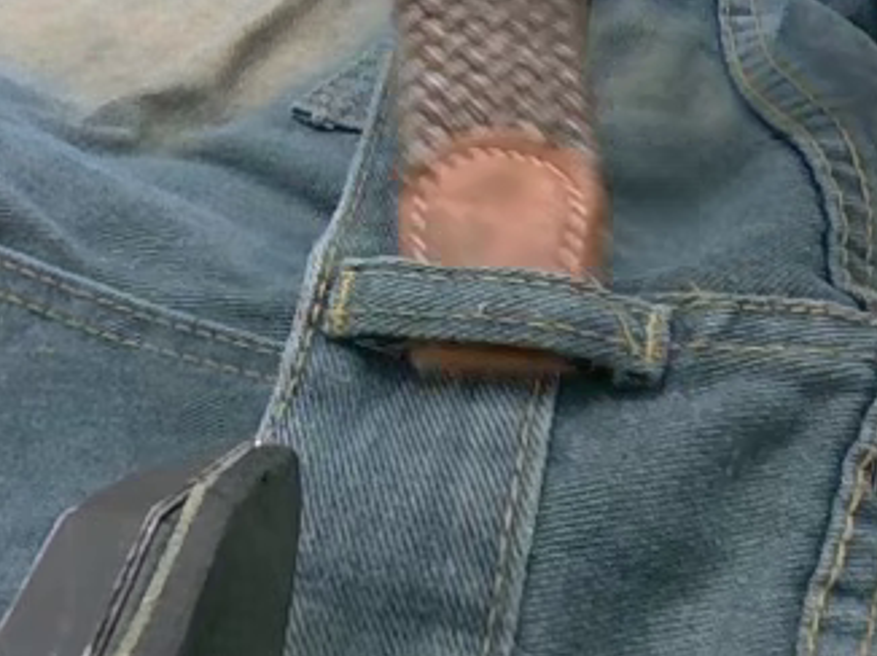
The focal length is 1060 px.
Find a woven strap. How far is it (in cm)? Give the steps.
Pixel: (501, 157)
Edges: (398, 38), (584, 34)
Apparent size = sqrt((584 - 398)^2 + (38 - 34)^2) = 186 px
Actual size: about 3.5 cm
Depth = focal length * actual size / apparent size = 1060 * 3.5 / 186 = 19.9 cm
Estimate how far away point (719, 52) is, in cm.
25.1
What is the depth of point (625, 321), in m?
0.183
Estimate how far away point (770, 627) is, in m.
0.165
